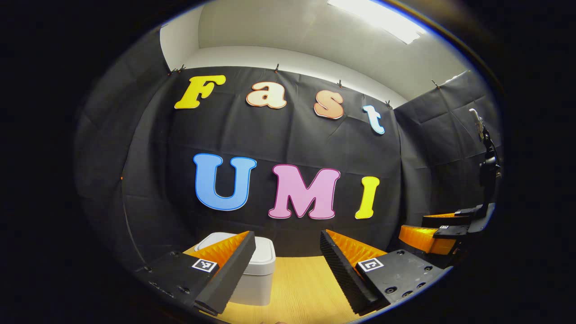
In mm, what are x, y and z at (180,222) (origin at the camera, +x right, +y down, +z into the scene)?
(-631, 369, 604)

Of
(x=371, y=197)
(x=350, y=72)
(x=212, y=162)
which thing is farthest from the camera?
(x=350, y=72)

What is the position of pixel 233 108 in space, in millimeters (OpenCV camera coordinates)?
(-310, -370, 710)

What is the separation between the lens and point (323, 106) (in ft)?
2.624

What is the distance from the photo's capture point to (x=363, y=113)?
0.845 meters

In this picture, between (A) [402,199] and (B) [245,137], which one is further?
(A) [402,199]

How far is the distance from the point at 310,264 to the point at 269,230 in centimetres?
33.7

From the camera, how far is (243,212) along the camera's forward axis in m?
0.676

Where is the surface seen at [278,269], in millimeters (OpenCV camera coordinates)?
(-49, 603, 558)

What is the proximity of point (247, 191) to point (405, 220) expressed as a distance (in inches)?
43.75

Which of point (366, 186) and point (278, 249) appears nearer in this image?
point (278, 249)

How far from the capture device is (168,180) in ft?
1.978

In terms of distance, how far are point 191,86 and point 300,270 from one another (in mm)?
1421

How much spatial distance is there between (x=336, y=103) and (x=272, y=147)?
21.31 inches

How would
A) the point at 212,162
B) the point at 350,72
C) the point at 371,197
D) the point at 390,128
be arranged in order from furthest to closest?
the point at 350,72, the point at 390,128, the point at 371,197, the point at 212,162

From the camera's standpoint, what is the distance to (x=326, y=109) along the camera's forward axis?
31.49 inches

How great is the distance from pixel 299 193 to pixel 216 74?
103.5 centimetres

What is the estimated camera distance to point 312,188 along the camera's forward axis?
72.6cm

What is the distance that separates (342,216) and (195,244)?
901 mm

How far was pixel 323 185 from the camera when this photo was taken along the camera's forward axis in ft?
2.408

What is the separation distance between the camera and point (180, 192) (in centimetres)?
61.7

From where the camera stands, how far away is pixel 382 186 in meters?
0.798
